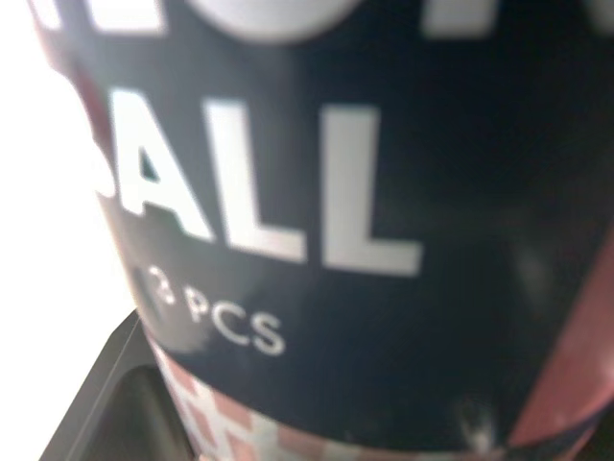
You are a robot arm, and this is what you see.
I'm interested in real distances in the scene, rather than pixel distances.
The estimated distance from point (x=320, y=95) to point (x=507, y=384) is 5.9 centimeters.
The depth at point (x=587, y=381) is 7.0 centimeters.
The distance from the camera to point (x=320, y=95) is 5.1 centimeters.
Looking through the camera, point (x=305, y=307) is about 6.5 centimeters away.
